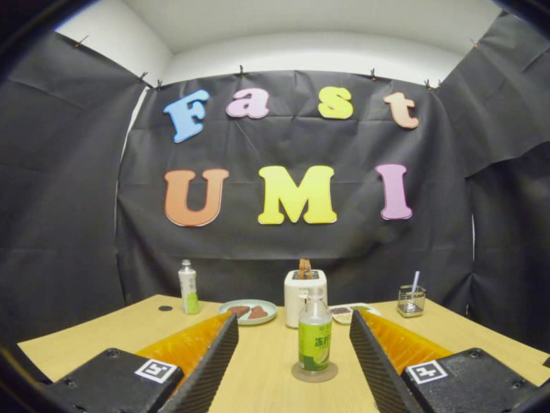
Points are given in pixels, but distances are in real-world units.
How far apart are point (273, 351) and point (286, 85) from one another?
4.275 ft

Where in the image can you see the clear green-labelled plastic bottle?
(314, 336)

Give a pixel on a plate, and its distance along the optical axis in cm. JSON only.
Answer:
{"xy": [248, 312], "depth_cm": 67.2}

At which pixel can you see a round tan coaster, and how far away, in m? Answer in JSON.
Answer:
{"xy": [314, 376], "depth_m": 0.298}

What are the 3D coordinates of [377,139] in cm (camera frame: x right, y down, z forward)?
(48.2, -38.1, 98.2)

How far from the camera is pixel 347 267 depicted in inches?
35.12

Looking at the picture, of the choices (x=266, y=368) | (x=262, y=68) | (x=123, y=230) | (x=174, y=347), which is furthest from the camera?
(x=262, y=68)

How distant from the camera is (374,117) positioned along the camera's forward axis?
1.010 m

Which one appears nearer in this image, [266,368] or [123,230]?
[266,368]

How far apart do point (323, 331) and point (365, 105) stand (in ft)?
3.855

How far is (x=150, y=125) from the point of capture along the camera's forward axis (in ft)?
3.427

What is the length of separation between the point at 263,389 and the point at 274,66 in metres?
1.562

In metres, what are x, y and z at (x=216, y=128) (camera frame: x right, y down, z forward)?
(-0.294, -0.438, 1.044)

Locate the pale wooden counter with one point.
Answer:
(271, 404)

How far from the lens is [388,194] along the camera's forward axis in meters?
0.939

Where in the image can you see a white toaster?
[303,297]

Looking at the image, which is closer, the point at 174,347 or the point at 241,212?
the point at 174,347

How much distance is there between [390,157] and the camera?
97.2cm

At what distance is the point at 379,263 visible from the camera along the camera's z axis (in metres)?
0.880

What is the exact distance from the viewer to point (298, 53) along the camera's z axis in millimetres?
1141

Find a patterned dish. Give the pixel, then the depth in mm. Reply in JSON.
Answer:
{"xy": [346, 311], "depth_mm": 637}

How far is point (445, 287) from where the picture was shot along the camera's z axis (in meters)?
0.801

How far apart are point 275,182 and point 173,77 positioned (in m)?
1.119
